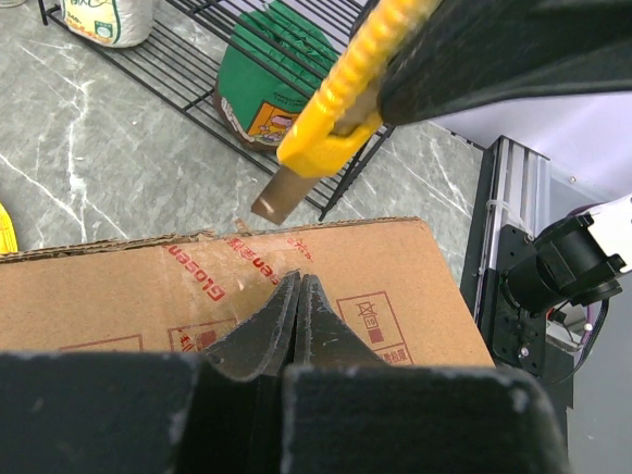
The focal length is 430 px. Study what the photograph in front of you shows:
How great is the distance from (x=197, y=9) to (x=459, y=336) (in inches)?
15.69

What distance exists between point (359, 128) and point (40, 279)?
105mm

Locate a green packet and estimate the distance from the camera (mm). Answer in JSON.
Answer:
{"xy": [272, 78], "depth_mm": 420}

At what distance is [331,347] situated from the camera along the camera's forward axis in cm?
8.4

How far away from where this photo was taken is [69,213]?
0.412 metres

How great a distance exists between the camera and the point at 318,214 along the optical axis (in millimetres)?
500

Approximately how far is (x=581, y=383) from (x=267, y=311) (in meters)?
0.528

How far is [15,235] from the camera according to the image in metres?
0.386

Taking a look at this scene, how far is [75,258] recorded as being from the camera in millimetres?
135

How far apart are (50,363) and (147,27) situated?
0.592 meters

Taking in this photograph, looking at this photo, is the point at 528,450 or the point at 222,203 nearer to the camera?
the point at 528,450

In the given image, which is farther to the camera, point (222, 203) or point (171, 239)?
point (222, 203)

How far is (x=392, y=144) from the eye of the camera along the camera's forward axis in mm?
607

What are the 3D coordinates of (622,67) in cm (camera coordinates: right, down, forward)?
(6.5, -3.6, 8.8)

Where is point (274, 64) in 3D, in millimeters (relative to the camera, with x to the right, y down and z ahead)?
(-41, -171, 419)

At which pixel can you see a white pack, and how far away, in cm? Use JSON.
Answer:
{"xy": [109, 2], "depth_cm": 46.5}

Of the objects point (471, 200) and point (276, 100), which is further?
point (471, 200)

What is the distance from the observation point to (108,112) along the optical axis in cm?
48.5

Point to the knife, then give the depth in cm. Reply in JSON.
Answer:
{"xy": [348, 100], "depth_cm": 10.0}

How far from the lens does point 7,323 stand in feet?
0.394
